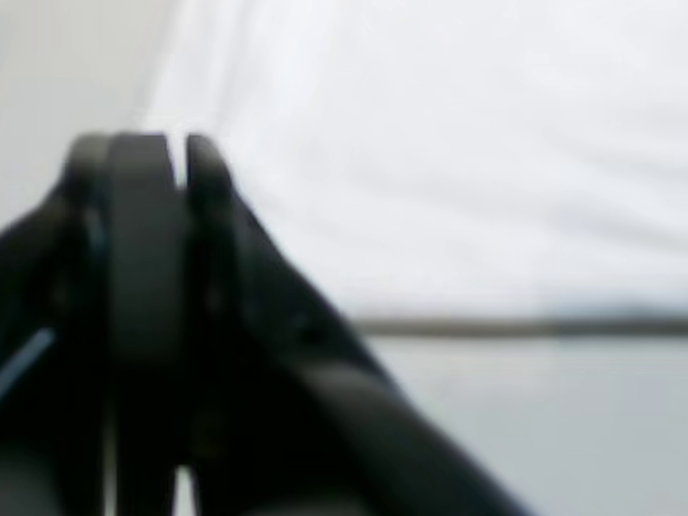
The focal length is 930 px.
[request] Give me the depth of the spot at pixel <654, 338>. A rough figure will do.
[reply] 26 centimetres
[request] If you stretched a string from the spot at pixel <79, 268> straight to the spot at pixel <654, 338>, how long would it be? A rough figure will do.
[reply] 19 centimetres
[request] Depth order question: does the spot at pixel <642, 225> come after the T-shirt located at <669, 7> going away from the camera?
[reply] no
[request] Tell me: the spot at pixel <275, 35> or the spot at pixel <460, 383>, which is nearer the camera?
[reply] the spot at pixel <460, 383>
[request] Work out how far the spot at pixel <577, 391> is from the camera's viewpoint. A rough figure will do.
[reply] 25 centimetres
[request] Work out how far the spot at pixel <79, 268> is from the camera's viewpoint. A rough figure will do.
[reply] 10 centimetres
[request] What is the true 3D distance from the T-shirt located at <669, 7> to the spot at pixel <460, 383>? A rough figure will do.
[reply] 18 centimetres
